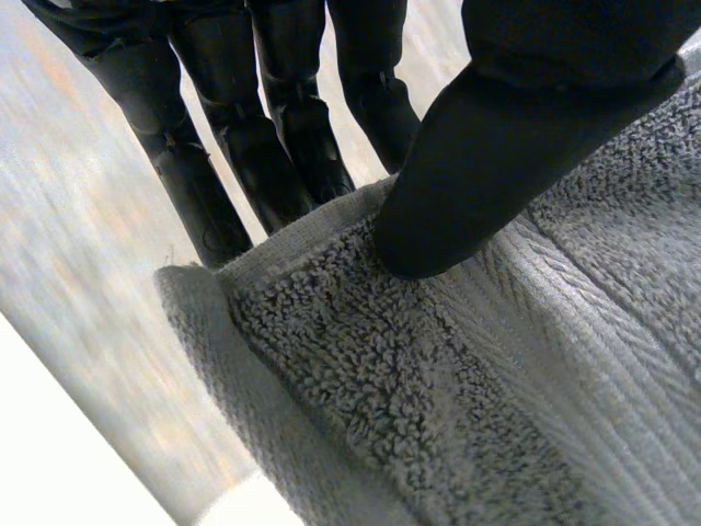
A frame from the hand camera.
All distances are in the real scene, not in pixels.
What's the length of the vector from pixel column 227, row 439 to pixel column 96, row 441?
16.4 cm or so.
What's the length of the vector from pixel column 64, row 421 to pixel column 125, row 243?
22.6 cm or so.
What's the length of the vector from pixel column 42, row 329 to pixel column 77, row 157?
22.4 cm or so.
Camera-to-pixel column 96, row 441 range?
Depth: 54.2 cm.
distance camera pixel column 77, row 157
Roughly 53.7 cm.
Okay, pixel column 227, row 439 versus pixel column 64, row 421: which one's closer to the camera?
Pixel column 64, row 421 is closer.
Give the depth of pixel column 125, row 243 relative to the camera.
It's about 55.8 cm away.
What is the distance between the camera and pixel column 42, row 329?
Approximately 54.6 cm.
